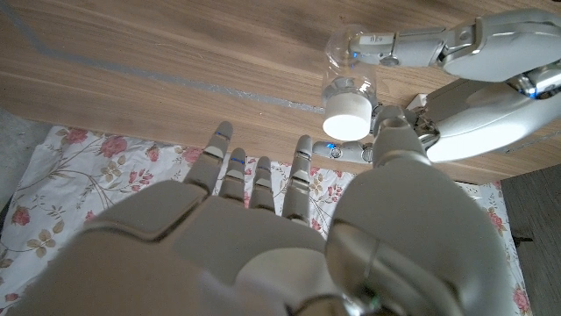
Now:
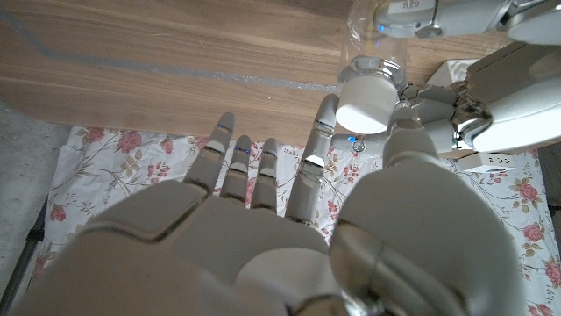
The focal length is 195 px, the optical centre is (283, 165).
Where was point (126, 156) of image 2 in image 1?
[108, 161]
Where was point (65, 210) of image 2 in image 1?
[30, 213]
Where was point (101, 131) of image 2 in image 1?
[84, 133]
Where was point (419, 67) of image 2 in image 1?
[397, 97]
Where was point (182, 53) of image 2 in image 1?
[181, 64]
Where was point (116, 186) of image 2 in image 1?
[92, 191]
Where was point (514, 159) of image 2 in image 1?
[480, 189]
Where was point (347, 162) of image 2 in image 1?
[331, 182]
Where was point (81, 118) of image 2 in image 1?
[64, 118]
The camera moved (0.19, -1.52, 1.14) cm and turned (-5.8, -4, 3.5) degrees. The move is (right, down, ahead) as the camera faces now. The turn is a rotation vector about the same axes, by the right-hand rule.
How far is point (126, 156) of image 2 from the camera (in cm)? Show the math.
In image 1: (108, 161)
Lens distortion: small
Corrected for the turn = (108, 161) rotated by (5.8, 4, -3.5) degrees = (130, 152)
Parallax in x = 130 - 126 = 4 px, too small to triangulate
Depth by eye ~ 52.8 cm
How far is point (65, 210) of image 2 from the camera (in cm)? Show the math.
In image 1: (30, 213)
Lens distortion: small
Corrected for the turn = (30, 213) rotated by (5.8, 4, -3.5) degrees = (71, 203)
Parallax in y = 203 - 210 = -7 px, too small to triangulate
Depth by eye ~ 46.9 cm
